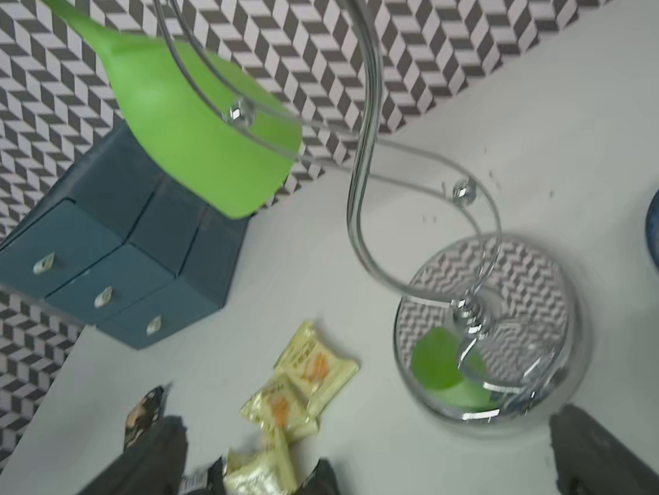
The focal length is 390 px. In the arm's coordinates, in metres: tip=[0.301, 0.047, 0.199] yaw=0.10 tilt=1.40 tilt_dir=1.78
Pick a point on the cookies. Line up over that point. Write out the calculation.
Cookies: pixel (311, 368)
Spot straight below the gripper: below the picture
Offset right in the picture ≈ -0.151 m
Offset up in the picture ≈ 0.146 m
Picture right, in the arm's axes = (cos(yaw), sin(yaw)) = (cos(0.10), sin(0.10)) = (0.995, 0.100)
Picture up, in the arm's axes = (-sin(yaw), cos(yaw)) = (-0.100, 0.995)
Move = offset right · picture right + offset up · picture up = -0.151 · (0.995, 0.100) + 0.146 · (-0.100, 0.995) = (-0.165, 0.130) m
New position = tip + move = (0.301, 0.047) + (-0.165, 0.130) = (0.136, 0.177) m
Distance to move = √((-0.165)² + 0.130²) = 0.210 m
Lined up before moving (within 0.02 m)? 0.210 ≥ 0.02, so no
